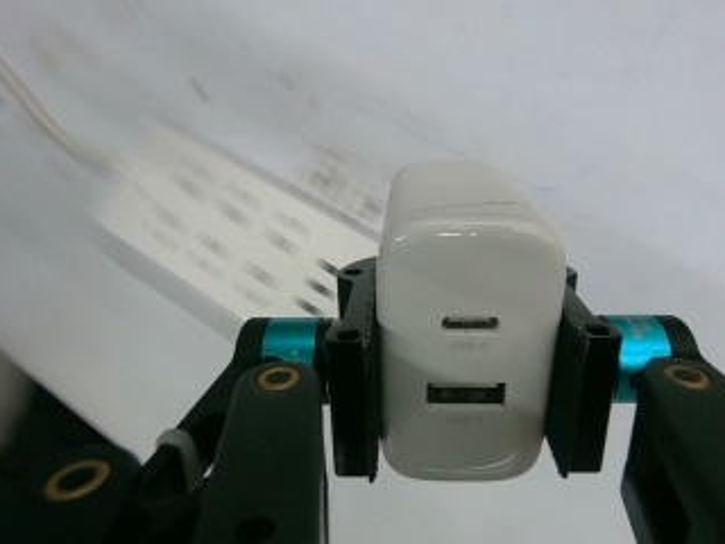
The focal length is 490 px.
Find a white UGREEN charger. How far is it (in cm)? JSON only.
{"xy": [470, 289], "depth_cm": 8.1}
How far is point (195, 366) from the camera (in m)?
0.348
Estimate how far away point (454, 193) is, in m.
0.090
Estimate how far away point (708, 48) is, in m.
0.321
